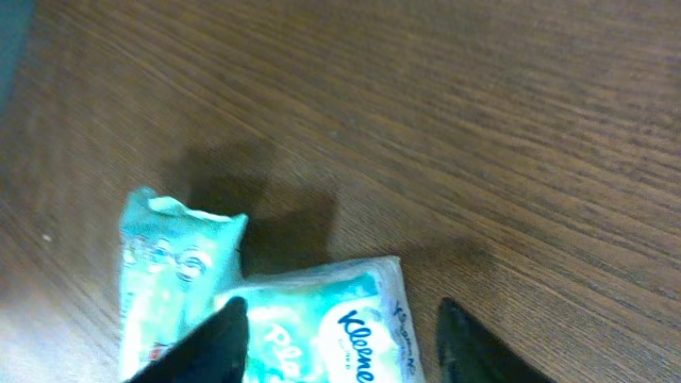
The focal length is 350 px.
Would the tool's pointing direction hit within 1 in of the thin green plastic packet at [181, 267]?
No.
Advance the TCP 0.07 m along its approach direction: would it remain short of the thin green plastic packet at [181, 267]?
No.
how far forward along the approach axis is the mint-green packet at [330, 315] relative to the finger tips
About 0.8 cm.
